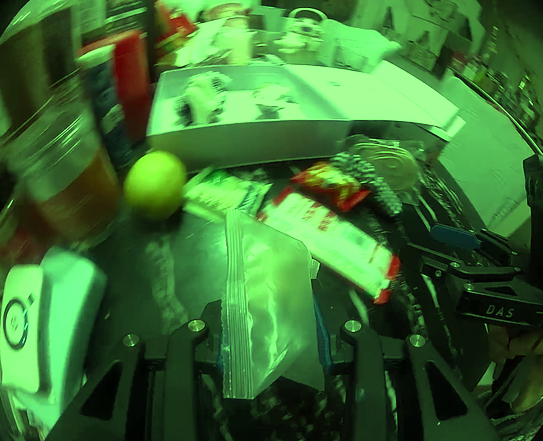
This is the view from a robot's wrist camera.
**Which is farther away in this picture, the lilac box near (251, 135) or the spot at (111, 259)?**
The lilac box near (251, 135).

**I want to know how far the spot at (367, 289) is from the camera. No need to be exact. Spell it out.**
Seventeen centimetres.

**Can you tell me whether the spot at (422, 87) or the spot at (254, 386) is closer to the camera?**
The spot at (254, 386).

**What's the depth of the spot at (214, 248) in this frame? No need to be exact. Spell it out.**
Eighteen centimetres.

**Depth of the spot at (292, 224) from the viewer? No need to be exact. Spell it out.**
Twenty centimetres.

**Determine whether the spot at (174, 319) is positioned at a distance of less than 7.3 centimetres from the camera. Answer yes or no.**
No.

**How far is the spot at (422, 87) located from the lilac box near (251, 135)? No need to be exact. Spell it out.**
Thirty-eight centimetres.

